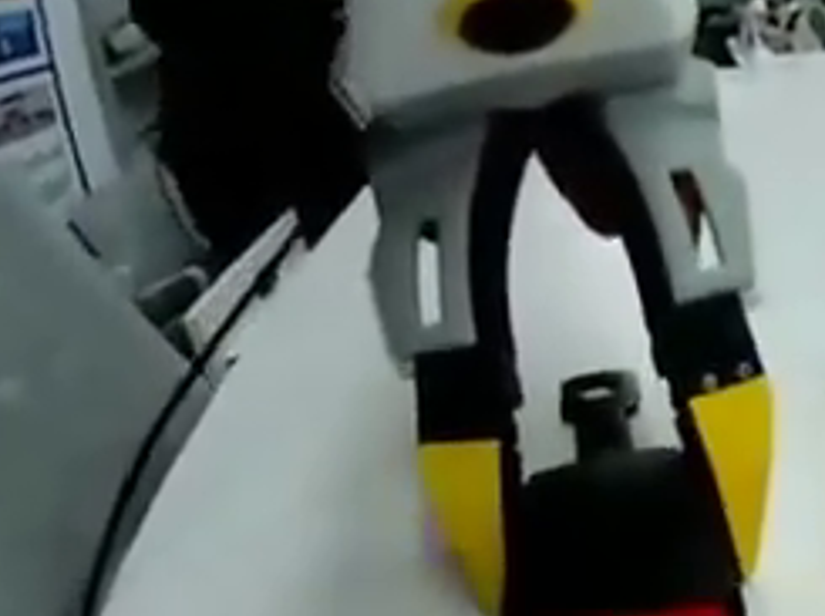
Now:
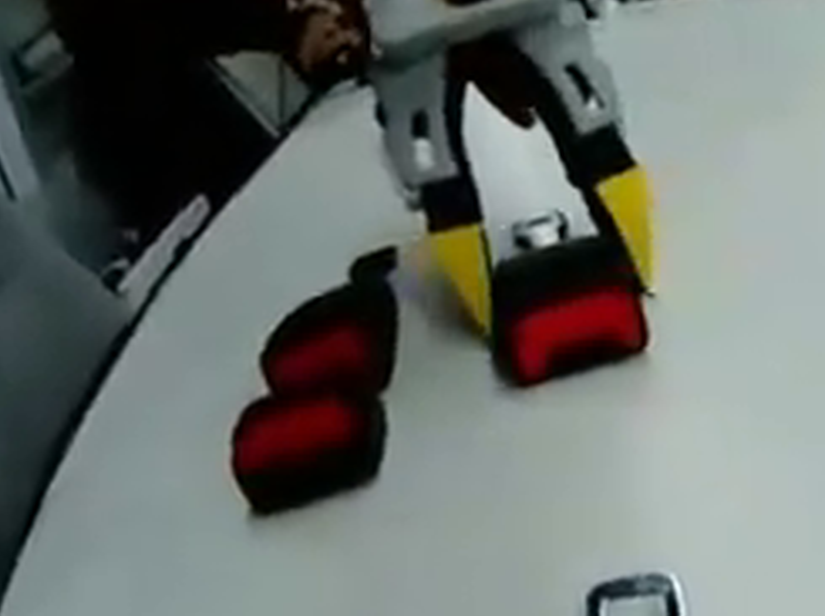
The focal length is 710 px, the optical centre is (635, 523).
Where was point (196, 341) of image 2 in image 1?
[302, 462]
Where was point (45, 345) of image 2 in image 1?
[73, 426]
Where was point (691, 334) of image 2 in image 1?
out of view
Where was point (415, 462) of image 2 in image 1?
out of view
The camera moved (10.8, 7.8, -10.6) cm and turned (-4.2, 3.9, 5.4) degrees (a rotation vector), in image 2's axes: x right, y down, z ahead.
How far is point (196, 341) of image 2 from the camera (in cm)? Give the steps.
Match in image 1: (302, 462)
Lens distortion: too large to triangulate
Estimated depth ≈ 35.0 cm
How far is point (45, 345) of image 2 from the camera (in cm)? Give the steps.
Match in image 1: (73, 426)
Lens distortion: too large to triangulate
Estimated depth ≈ 32.4 cm
